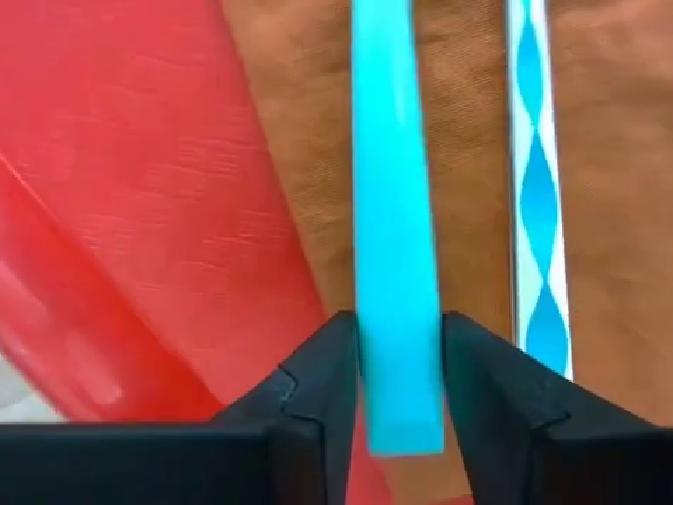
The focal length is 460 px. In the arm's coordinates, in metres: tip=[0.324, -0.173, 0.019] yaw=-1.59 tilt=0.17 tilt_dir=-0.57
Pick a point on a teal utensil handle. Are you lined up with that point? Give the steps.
Teal utensil handle: pixel (396, 271)
Where the gripper would land: (405, 336)
Error right in the picture ≈ -0.003 m
Error up in the picture ≈ 0.018 m
Picture right, in the arm's axes = (cos(yaw), sin(yaw)) = (cos(-1.59), sin(-1.59)) = (-0.019, -1.000)
Picture up, in the arm's axes = (-sin(yaw), cos(yaw)) = (1.000, -0.019)
Move = error right · picture right + error up · picture up = -0.003 · (-0.019, -1.000) + 0.018 · (1.000, -0.019) = (0.018, 0.003) m
Goal = tip + move = (0.324, -0.173) + (0.018, 0.003) = (0.342, -0.170) m
Distance to move = √(0.018² + 0.003²) = 0.018 m
Lined up (within 0.02 m)? 0.018 < 0.02, so yes
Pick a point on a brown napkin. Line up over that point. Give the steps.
Brown napkin: pixel (666, 62)
Where the gripper would land: (405, 336)
Error right in the picture ≈ 0.058 m
Error up in the picture ≈ 0.063 m
Picture right, in the arm's axes = (cos(yaw), sin(yaw)) = (cos(-1.59), sin(-1.59)) = (-0.019, -1.000)
Picture up, in the arm's axes = (-sin(yaw), cos(yaw)) = (1.000, -0.019)
Move = error right · picture right + error up · picture up = 0.058 · (-0.019, -1.000) + 0.063 · (1.000, -0.019) = (0.062, -0.059) m
Goal = tip + move = (0.324, -0.173) + (0.062, -0.059) = (0.386, -0.232) m
Distance to move = √(0.062² + (-0.059)²) = 0.086 m
Lined up before the move (within 0.02 m)? 0.086 ≥ 0.02, so no
